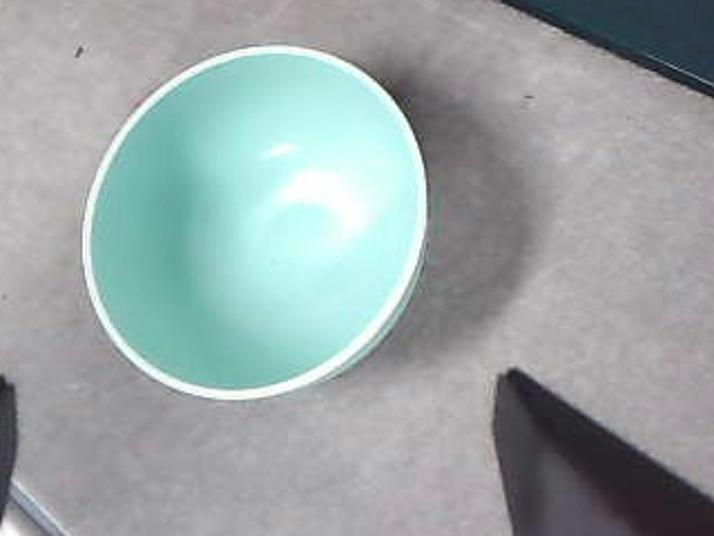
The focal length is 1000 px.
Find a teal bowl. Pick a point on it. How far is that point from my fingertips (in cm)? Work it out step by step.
Where the fingertips would meet: at (260, 406), depth ≈ 12.3 cm
Teal bowl: at (251, 240), depth ≈ 37.8 cm
Ahead = object depth - fingertip depth = 37.8 - 12.3 = 25.5 cm
Right of the fingertips ≈ -0.1 cm
Down from the fingertips ≈ -0.1 cm
Distance = sqrt(ahead^2 + right^2 + down^2) = sqrt(25.5^2 + (-0.1)^2 + (-0.1)^2) = 25.5 cm
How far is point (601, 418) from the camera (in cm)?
31.5
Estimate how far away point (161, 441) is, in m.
0.368
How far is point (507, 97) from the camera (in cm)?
36.4
